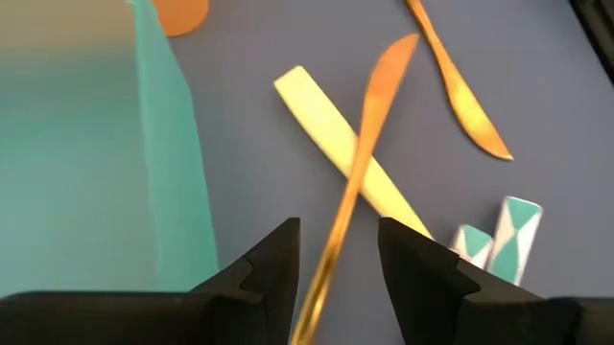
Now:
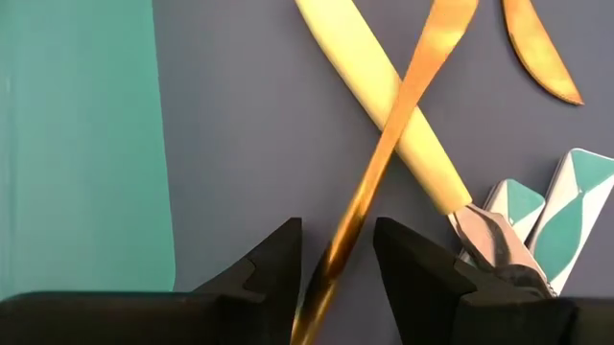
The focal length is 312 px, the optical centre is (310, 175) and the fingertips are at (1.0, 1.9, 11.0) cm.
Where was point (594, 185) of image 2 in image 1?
[524, 225]
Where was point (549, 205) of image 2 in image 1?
[496, 242]
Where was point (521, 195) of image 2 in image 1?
[474, 237]
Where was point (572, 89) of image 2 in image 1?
[502, 147]
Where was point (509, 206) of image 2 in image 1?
[467, 246]
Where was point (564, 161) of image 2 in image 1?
[503, 207]
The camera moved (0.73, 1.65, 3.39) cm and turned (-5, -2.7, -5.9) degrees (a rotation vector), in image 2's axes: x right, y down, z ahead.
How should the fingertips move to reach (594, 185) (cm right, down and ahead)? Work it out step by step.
Same point in image 1: (524, 225)
Lens distortion: small
Corrected for the turn = (524, 225) rotated by (5, 2.7, 5.9) degrees = (538, 221)
Disparity in x = 538 − 594 = -56 px
Pixels from centre = 538 − 310 = 228 px
Depth = (focal length × move right − pixels from centre × move ahead) ÷ disparity = (312 × 0.73 − 228 × 3.39) ÷ (-56) = (227.76 − 772.92) ÷ (-56) = -545.16 ÷ (-56) = 9.7 cm
Right of the camera = (x − centre x) × depth ÷ focal length = (594 − 310) × 9.7 ÷ 312 = 8.8 cm
Down from the camera = (y − centre y) × depth ÷ focal length = (185 − 175) × 9.7 ÷ 312 = 0.3 cm
Offset = (right, down, depth) − fingertips = (8.8, 0.3, 9.7) − (1.0, 1.9, 11.0) = (7.8, -1.6, -1.3) cm
If I closed now, would that point be between the fingertips? no
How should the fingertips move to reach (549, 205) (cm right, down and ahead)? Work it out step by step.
Same point in image 1: (496, 242)
Lens distortion: small
Corrected for the turn = (496, 242) rotated by (5, 2.7, 5.9) degrees = (506, 235)
Disparity in x = 506 − 549 = -43 px
Pixels from centre = 506 − 310 = 196 px
Depth = (focal length × move right − pixels from centre × move ahead) ÷ disparity = (312 × 0.73 − 196 × 3.39) ÷ (-43) = (227.76 − 664.44) ÷ (-43) = -436.68 ÷ (-43) = 10.2 cm
Right of the camera ≈ 8.0 cm
Down from the camera ≈ 1.0 cm
Offset = (right, down, depth) − fingertips = (8.0, 1.0, 10.2) − (1.0, 1.9, 11.0) = (7.0, -0.9, -0.8) cm
If I closed now, would that point be between the fingertips? no
